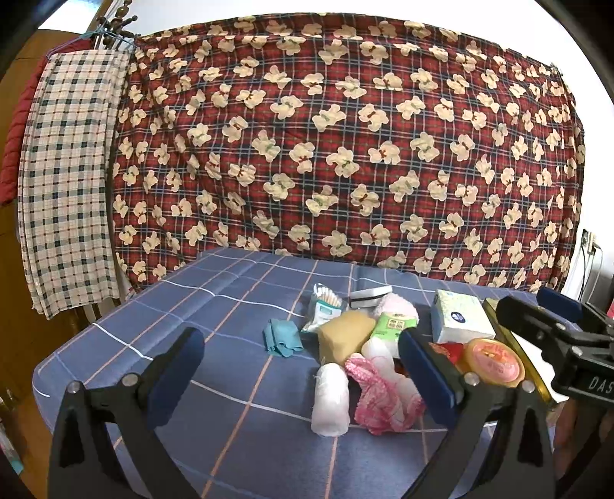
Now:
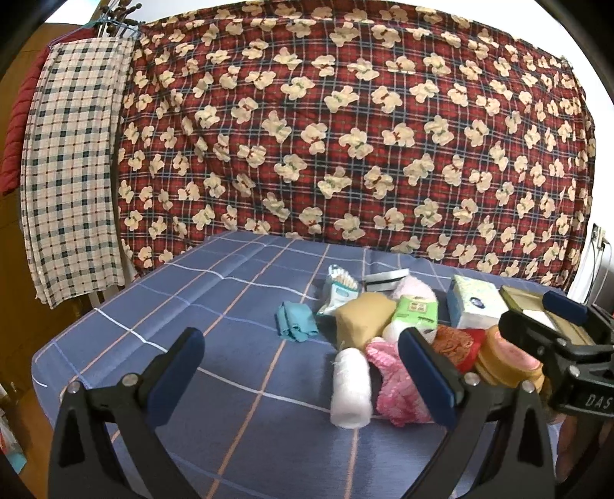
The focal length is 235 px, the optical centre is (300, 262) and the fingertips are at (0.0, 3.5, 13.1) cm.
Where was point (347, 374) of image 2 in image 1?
[327, 387]
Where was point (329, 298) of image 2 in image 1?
[313, 316]
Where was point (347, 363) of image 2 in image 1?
[327, 377]
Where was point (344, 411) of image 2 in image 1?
[323, 420]
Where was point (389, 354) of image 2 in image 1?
[366, 369]
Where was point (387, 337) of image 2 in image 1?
[365, 353]
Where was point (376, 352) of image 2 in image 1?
[354, 367]
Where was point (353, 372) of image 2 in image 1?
[332, 386]
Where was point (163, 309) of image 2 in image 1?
[159, 326]
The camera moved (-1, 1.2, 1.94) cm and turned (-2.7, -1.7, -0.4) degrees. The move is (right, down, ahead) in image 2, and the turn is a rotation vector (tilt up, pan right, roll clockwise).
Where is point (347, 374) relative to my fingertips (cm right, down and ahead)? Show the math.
In image 1: (327, 387)
Lens distortion: too large to triangulate
Depth ~ 17.8 cm
Right of the camera ~ 3.9 cm
Down from the camera ~ 9.4 cm
From the fingertips = (right, down, depth) - fingertips = (3.9, 9.4, 17.8) - (0.0, 3.5, 13.1) = (3.9, 5.9, 4.7) cm
Between the fingers? no
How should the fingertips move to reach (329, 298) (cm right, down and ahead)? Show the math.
In image 1: (313, 316)
Lens distortion: small
With the camera's turn undone = (313, 316) rotated by (2.7, 1.7, 0.4) degrees = (320, 305)
Disparity in x = 320 - 329 = -9 px, too small to triangulate
Depth ~ 28.3 cm
Right of the camera = (x - centre x) * depth / focal length = (329 - 300) * 28.3 / 235 = 3.5 cm
Down from the camera = (y - centre y) * depth / focal length = (298 - 262) * 28.3 / 235 = 4.3 cm
From the fingertips = (right, down, depth) - fingertips = (3.5, 4.3, 28.3) - (0.0, 3.5, 13.1) = (3.5, 0.8, 15.2) cm
Between the fingers? no
